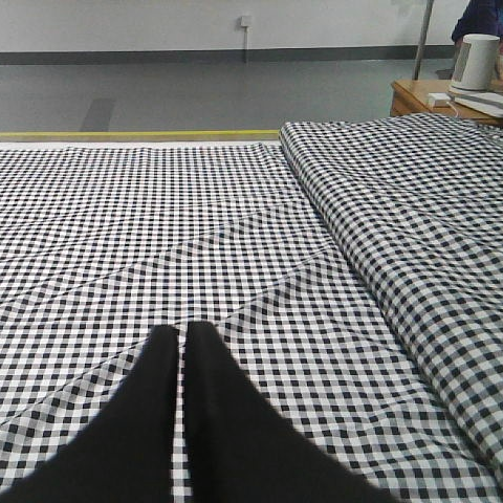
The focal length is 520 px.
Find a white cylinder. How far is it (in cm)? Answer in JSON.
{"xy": [474, 67], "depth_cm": 181.6}
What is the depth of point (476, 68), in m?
1.817
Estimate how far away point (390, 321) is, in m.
0.770
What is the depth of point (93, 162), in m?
1.381
